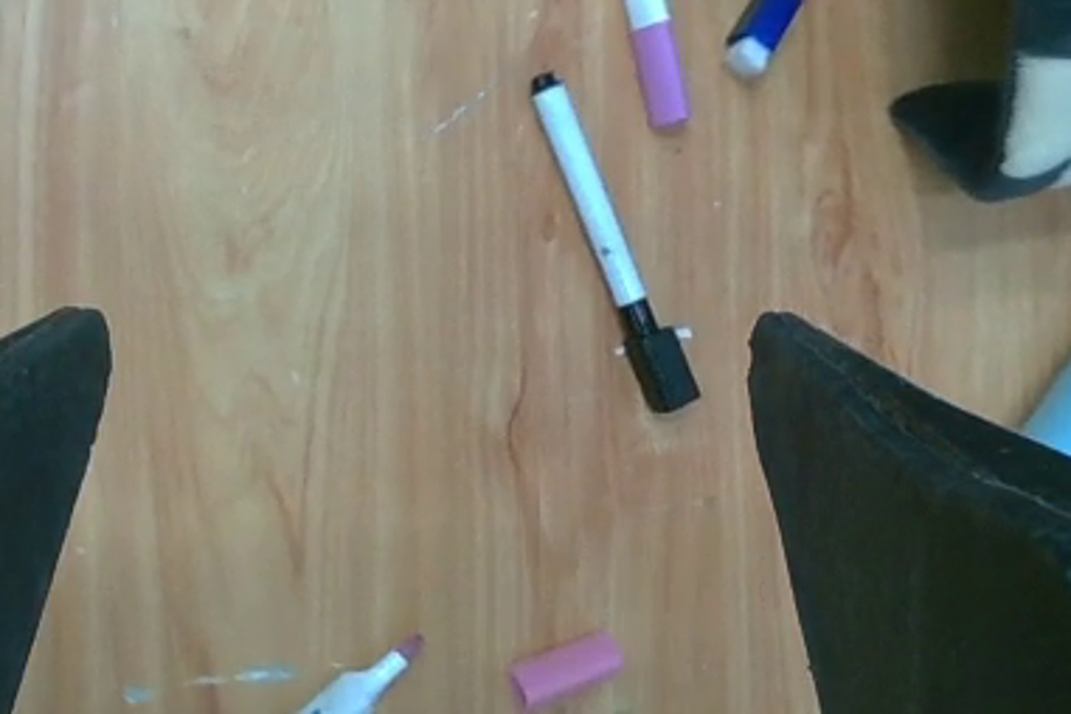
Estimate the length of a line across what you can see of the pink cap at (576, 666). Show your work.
Real size ≈ 3.2 cm
Opposite edges: (515, 691), (619, 650)
Size in the image = √((619 - 515)² + (691 - 650)²) = 112 px
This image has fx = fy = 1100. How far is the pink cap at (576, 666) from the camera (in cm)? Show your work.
Distance = focal length · real size / size in the image = 1100 · 3.2 / 112 = 31.4 cm
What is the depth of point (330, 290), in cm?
30.0
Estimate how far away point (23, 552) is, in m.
0.125
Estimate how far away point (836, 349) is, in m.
0.128
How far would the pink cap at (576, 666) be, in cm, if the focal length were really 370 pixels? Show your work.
Distance = focal length · real size / size in the image = 370 · 3.2 / 112 = 10.6 cm
